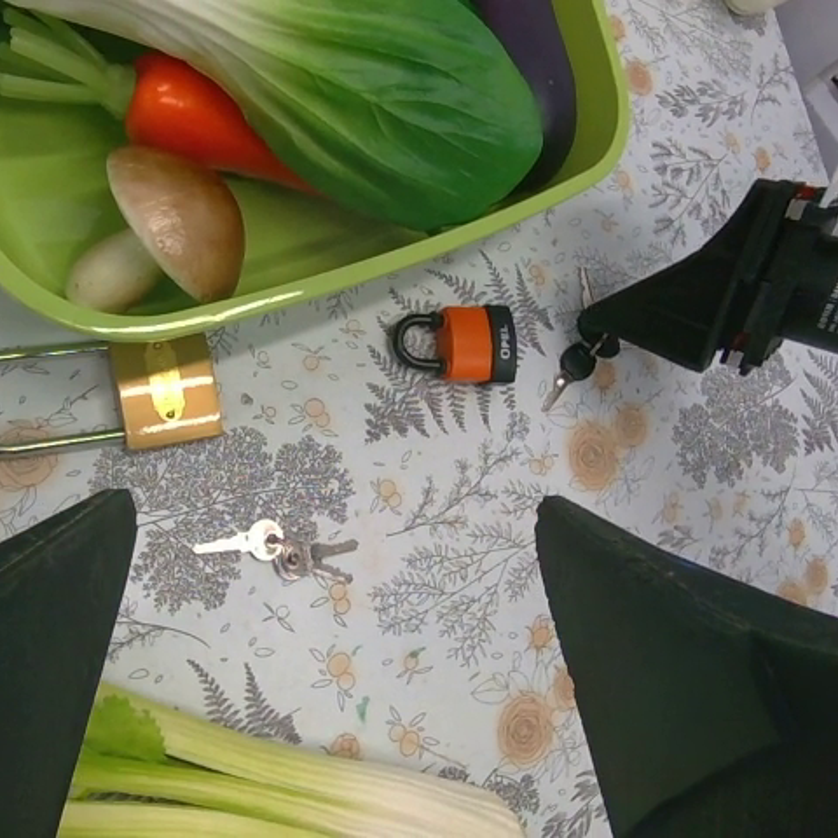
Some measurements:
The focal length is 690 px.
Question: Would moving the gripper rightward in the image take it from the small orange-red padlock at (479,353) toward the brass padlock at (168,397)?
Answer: No

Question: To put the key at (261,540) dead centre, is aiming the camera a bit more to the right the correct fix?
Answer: No

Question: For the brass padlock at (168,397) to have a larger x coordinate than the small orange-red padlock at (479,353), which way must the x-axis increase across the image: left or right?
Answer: Left

